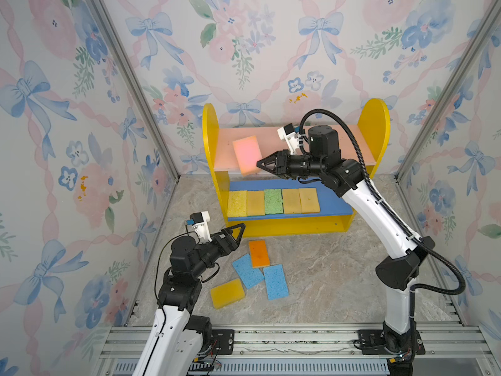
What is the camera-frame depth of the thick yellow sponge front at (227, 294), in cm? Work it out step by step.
Actual size ~ 11.9 cm
Opposite edges: (211, 299), (243, 288)
Size in pixels = sqrt((243 - 211)**2 + (299 - 288)**2) = 34 px
Focal length ~ 230 px
Distance = focal length * actual size / size in pixels = 230 * 11.9 / 34 = 80.5 cm
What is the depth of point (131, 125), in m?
0.895
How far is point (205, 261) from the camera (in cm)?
61.9
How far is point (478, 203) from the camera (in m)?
0.786
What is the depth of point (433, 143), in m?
1.025
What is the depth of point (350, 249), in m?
0.973
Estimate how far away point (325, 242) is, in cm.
99.3
